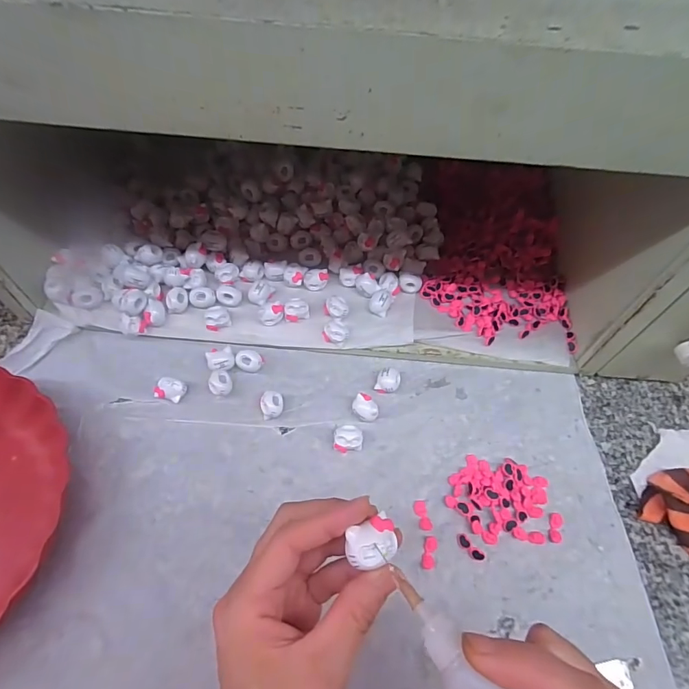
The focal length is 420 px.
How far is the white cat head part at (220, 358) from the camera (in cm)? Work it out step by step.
Edge pixels: (205, 358), (235, 358)
Physical size ≈ 2.9 cm
Size in pixels = 235 − 205 = 30 px
Distance from the camera = focal length × physical size ÷ size in pixels = 420 × 2.9 ÷ 30 = 40.6 cm
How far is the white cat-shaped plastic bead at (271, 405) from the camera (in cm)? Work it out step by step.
Edge pixels: (271, 390), (271, 419)
Physical size ≈ 2.7 cm
Size in pixels = 419 − 390 = 29 px
Distance from the camera = focal length × physical size ÷ size in pixels = 420 × 2.7 ÷ 29 = 39.1 cm
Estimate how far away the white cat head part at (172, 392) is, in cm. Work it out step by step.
Edge pixels: (155, 385), (185, 394)
Physical size ≈ 3.0 cm
Size in pixels = √((185 − 155)² + (394 − 385)²) = 31 px
Distance from the camera = focal length × physical size ÷ size in pixels = 420 × 3.0 ÷ 31 = 40.6 cm
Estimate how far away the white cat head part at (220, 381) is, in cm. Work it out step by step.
Edge pixels: (220, 370), (220, 396)
Physical size ≈ 2.5 cm
Size in pixels = 396 − 370 = 26 px
Distance from the camera = focal length × physical size ÷ size in pixels = 420 × 2.5 ÷ 26 = 40.4 cm
